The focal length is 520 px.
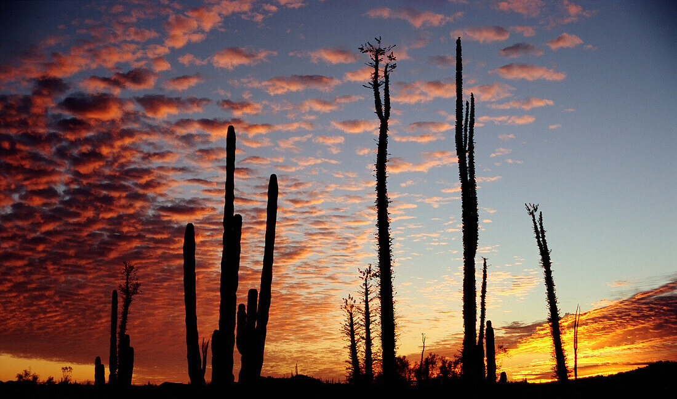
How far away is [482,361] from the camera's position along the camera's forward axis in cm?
2164

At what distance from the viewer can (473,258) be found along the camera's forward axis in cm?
2139

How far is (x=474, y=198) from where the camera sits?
22516 mm

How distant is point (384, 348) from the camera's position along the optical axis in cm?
2103

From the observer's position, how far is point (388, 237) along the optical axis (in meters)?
21.8

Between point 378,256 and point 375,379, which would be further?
point 375,379

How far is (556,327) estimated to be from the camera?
96.0 ft

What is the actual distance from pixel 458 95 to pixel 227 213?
11.6 meters

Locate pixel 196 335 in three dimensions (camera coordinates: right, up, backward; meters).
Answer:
(-4.26, -4.08, -15.62)

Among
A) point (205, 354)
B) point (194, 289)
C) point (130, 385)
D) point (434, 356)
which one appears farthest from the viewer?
point (434, 356)

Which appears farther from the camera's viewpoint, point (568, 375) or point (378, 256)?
point (568, 375)

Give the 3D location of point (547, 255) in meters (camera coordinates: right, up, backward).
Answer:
(12.28, -3.27, -30.69)

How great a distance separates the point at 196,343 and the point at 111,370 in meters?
20.9

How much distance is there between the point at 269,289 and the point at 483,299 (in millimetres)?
17669

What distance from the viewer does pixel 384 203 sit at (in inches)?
869

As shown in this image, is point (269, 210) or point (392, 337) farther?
point (392, 337)

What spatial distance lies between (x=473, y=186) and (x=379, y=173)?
163 inches

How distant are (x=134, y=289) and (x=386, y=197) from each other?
2543cm

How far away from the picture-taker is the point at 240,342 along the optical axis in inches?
619

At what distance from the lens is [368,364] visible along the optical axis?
39.1m

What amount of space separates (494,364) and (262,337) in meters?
12.0

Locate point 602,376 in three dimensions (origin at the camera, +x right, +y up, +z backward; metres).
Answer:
(10.99, -7.37, -21.75)

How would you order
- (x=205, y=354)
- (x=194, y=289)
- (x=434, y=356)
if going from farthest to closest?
(x=434, y=356) → (x=205, y=354) → (x=194, y=289)
